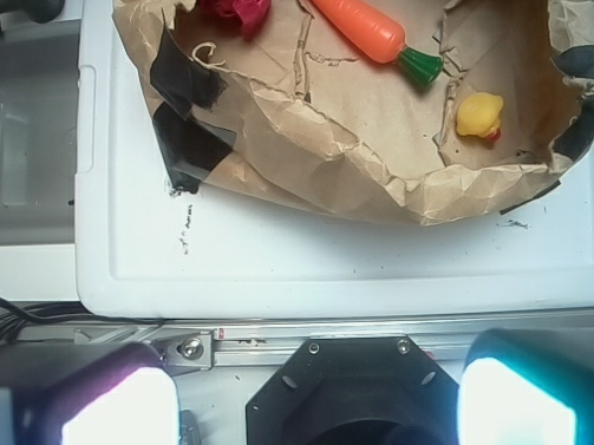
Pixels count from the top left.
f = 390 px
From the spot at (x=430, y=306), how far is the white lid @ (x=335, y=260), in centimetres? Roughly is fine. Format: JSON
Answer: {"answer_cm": 8}
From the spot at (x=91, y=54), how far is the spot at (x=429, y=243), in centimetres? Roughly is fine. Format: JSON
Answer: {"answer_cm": 31}
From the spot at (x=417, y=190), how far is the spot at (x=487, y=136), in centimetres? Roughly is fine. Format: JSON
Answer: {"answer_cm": 12}
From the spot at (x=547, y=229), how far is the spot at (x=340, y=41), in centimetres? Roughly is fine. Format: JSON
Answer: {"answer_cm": 21}
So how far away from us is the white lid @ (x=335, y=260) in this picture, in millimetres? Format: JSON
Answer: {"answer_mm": 287}
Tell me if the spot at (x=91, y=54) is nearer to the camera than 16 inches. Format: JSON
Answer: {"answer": true}
